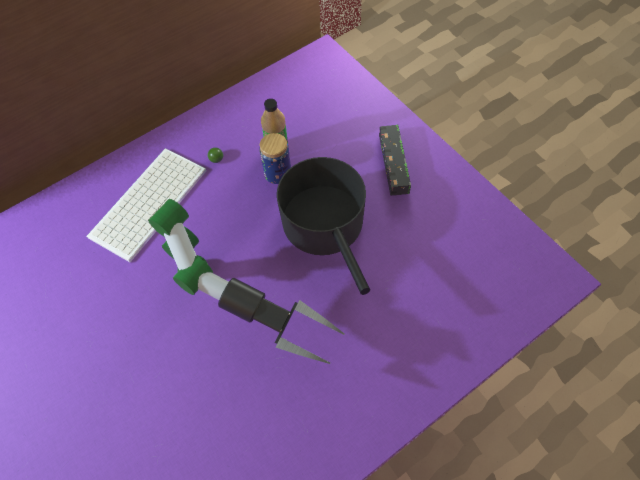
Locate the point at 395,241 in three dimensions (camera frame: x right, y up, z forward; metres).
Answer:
(0.177, -0.004, 1.376)

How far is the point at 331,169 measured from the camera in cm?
139.0

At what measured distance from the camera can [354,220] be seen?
1.282 metres

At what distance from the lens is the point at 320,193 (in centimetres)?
144.3

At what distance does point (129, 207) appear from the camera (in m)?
1.424

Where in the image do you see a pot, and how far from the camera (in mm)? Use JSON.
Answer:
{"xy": [324, 207], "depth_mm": 1423}

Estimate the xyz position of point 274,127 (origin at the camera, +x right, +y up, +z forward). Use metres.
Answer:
(-0.107, 0.266, 1.387)

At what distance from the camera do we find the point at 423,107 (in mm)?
2487

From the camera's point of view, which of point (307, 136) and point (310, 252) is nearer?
point (310, 252)

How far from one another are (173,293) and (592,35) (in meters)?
2.311

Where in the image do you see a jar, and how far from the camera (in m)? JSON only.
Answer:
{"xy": [274, 157], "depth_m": 1.369}

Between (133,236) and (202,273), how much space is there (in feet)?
1.147

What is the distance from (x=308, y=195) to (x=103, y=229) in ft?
1.626

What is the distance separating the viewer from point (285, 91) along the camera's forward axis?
1.615m

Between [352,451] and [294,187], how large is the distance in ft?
2.010

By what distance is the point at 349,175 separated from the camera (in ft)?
4.503

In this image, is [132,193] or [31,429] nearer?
[31,429]

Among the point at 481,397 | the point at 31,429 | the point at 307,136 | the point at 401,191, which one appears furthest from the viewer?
the point at 481,397

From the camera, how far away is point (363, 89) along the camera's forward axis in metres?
1.611
